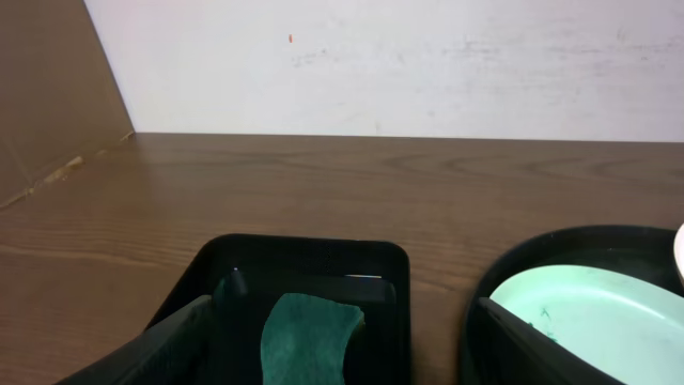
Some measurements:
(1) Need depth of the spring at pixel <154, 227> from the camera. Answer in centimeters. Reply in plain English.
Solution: I can't see the spring here.
(2) Pixel <229, 56> — depth (centimeters)? Reply in plain English.
Solution: Estimated at 58.2 cm.
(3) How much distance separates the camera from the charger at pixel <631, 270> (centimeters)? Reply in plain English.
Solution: I can't see the charger here.
(4) Locate the mint-green plate and estimate the distance from the camera (centimeters).
Solution: <599, 314>, 27.4 cm
(5) Which has more distance from the camera: the rectangular black tray at pixel <311, 255> or pixel <229, 99>? Reply in plain English.
Solution: The more distant is pixel <229, 99>.
(6) What depth would a depth sensor at the camera report for the green cloth at pixel <306, 341> (centimeters)? Reply in plain English.
Solution: 24.4 cm from the camera.
